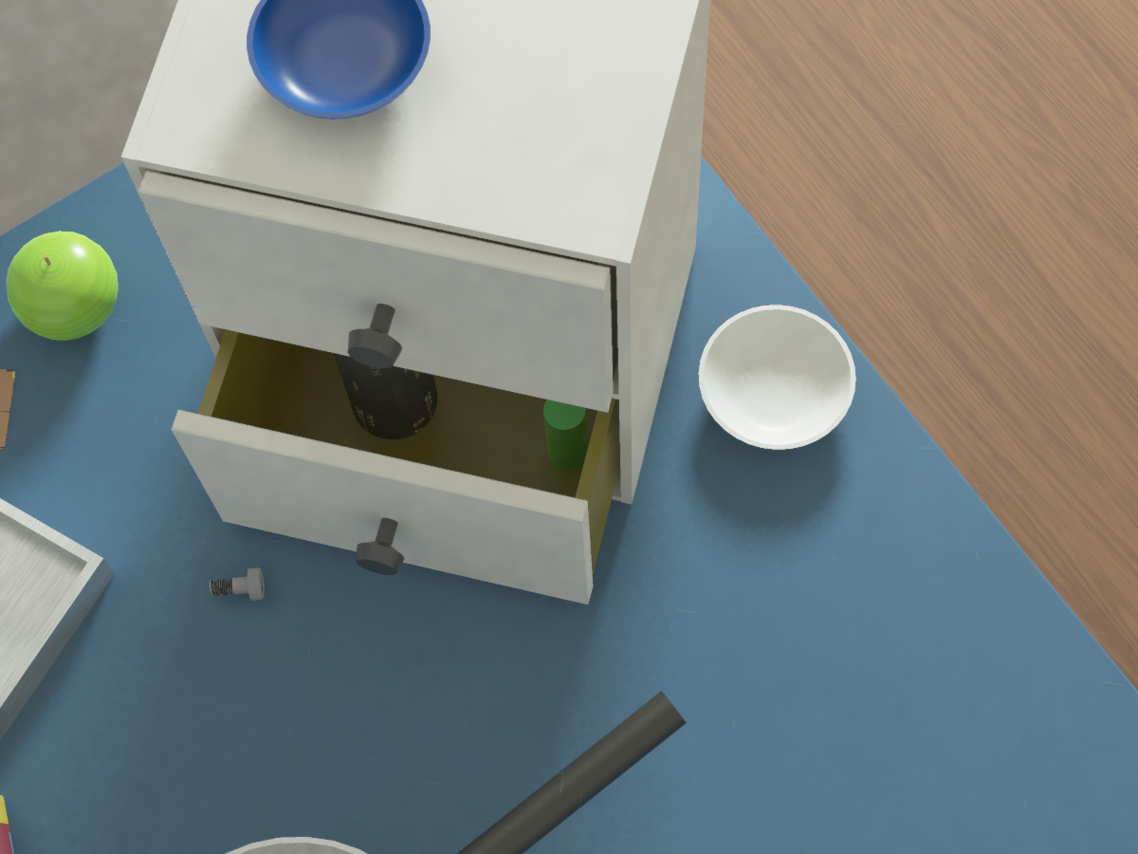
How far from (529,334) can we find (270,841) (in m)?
0.308

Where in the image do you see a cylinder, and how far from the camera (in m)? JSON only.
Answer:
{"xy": [565, 434], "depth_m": 1.219}

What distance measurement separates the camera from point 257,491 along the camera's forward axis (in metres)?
1.196

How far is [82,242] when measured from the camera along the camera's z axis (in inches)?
50.85

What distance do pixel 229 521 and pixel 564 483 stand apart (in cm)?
20.4

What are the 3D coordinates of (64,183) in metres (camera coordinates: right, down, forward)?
(-0.433, -0.209, 1.800)

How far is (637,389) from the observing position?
1.145 metres

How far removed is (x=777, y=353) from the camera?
1305mm

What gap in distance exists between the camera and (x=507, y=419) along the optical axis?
1.288m

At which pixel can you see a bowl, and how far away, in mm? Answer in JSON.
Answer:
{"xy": [777, 377], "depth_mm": 1299}

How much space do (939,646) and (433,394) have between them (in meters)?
0.337

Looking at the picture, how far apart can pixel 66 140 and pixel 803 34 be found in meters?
0.861

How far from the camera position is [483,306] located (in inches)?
40.28

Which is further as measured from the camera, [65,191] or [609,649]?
[65,191]

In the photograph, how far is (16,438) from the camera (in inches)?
51.30

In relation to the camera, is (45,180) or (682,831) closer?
(682,831)

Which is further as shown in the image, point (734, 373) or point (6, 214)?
point (6, 214)

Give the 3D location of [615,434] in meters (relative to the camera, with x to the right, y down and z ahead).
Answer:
(0.027, 0.004, 1.205)

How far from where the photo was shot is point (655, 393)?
1.273m
